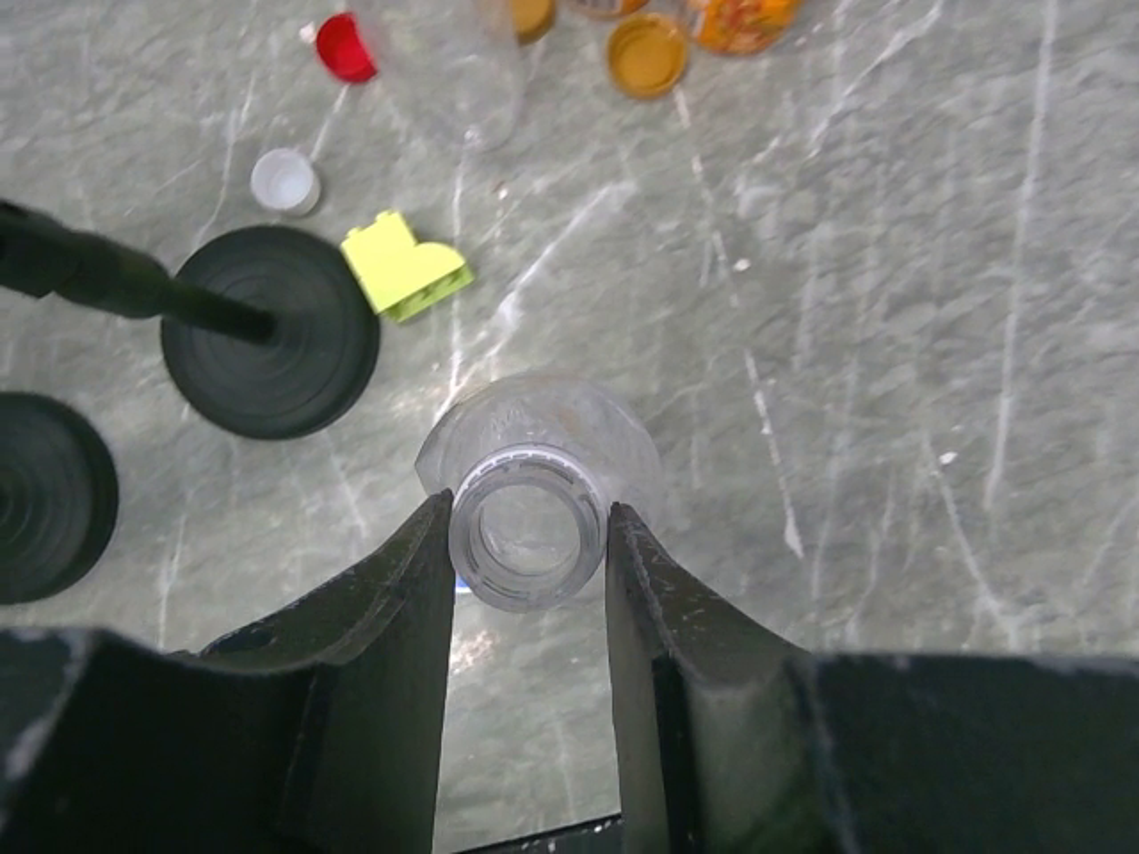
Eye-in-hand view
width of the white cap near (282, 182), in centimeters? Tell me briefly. The white cap near (282, 182) has a width of 3.4 centimeters.
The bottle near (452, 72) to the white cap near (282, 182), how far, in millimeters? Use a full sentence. Taking depth into account, the bottle near (452, 72) and the white cap near (282, 182) are 114 millimeters apart.
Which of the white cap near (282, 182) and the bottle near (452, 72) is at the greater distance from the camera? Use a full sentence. Ranking the white cap near (282, 182) and the bottle near (452, 72) by depth, the farther comes out as the white cap.
